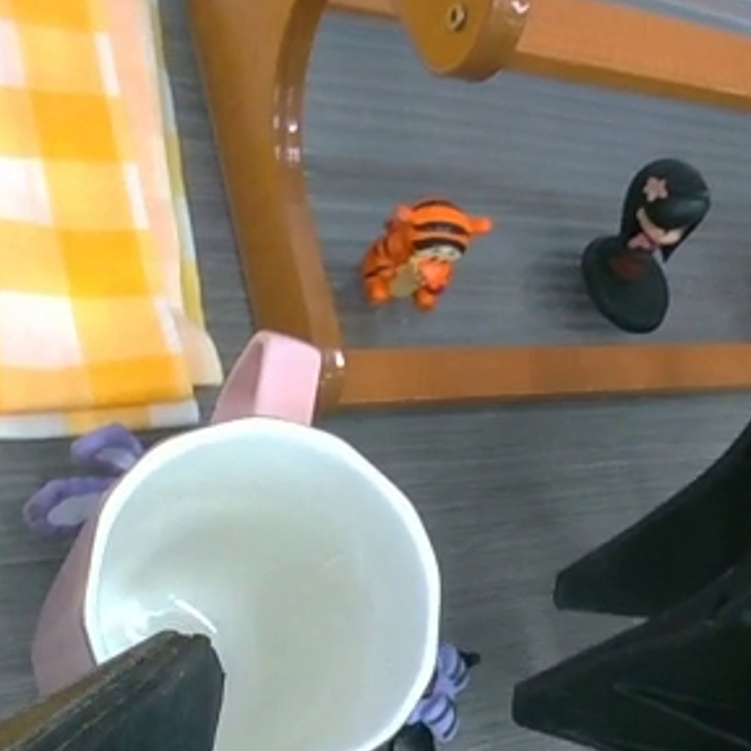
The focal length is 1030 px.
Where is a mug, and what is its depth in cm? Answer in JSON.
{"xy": [256, 601], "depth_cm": 30.1}
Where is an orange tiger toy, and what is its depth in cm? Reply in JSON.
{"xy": [421, 249], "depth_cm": 34.1}
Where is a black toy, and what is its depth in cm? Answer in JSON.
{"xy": [647, 241], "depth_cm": 42.5}
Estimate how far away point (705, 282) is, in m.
0.500
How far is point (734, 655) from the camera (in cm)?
27.7
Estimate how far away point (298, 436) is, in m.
0.239
